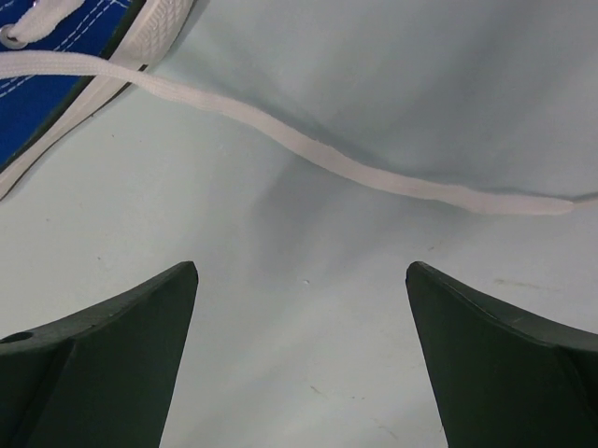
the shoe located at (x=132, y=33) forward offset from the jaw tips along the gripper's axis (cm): 7.6
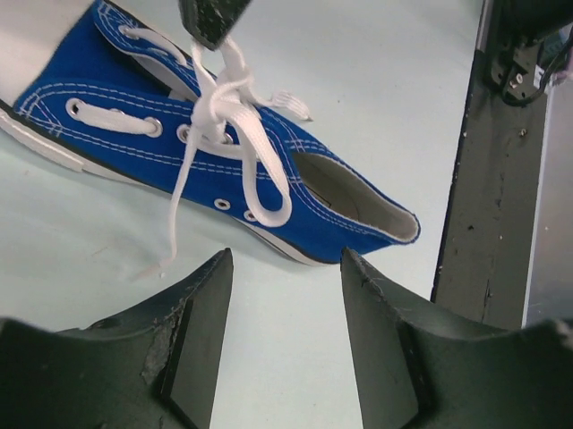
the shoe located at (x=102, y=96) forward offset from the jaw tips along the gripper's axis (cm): 6.1
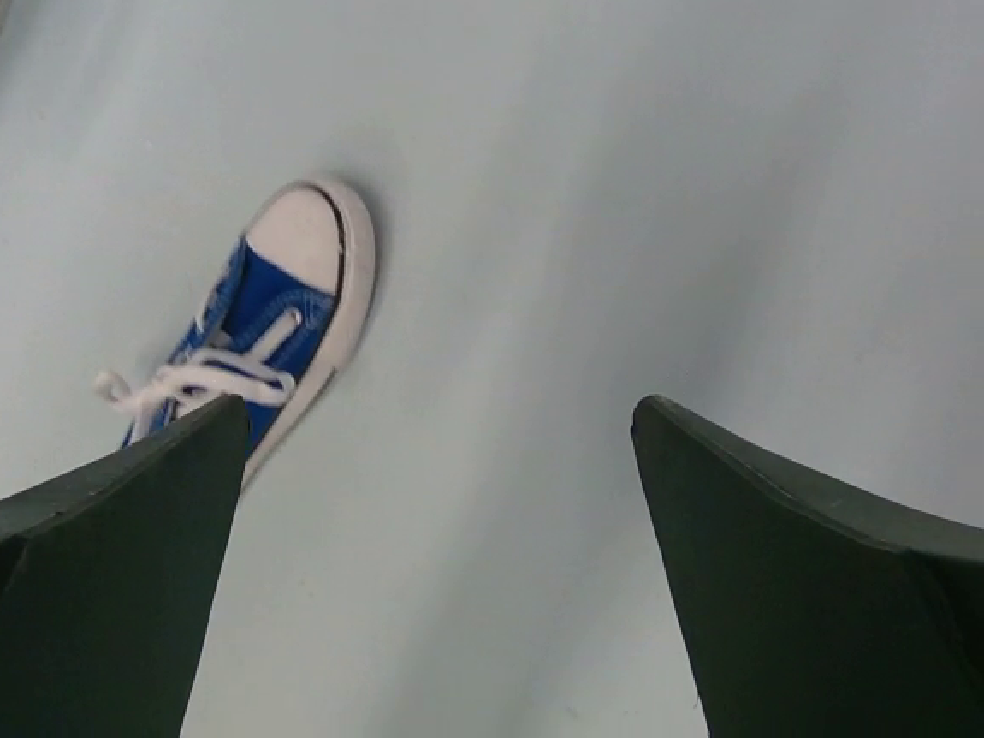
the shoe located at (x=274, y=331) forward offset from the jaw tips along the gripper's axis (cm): 14.4
